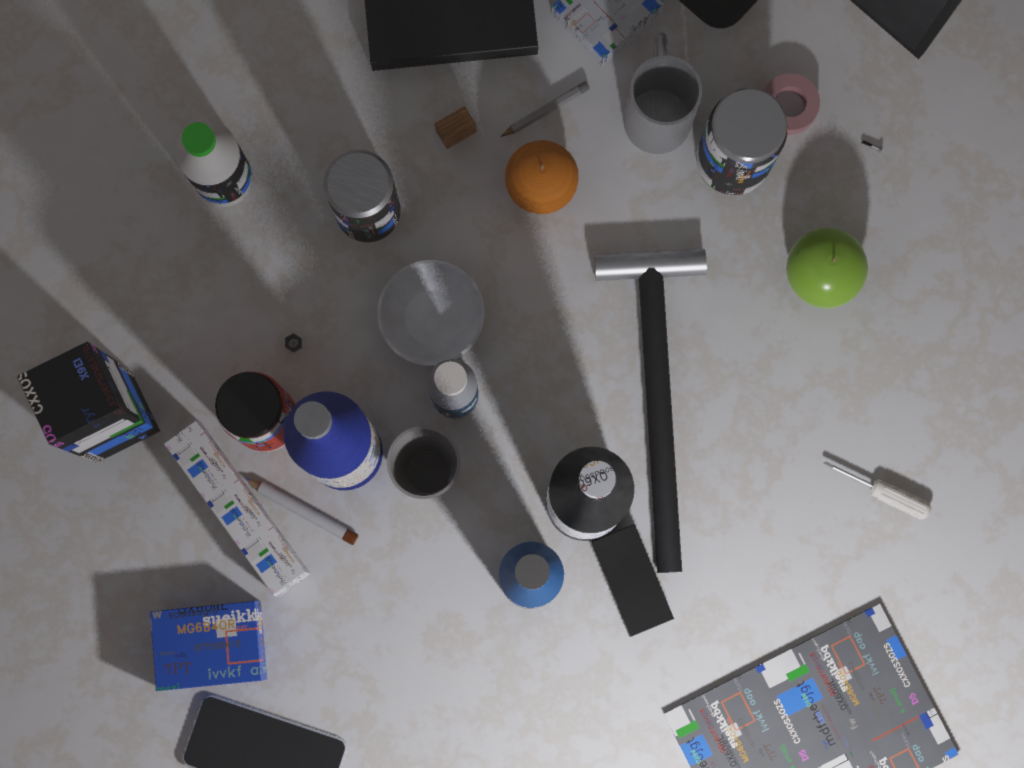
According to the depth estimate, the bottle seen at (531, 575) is 1.60 meters from the camera.
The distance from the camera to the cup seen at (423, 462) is 1.84 meters.
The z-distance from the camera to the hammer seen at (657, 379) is 1.83 meters.
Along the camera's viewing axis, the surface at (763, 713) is 1.81 meters out.
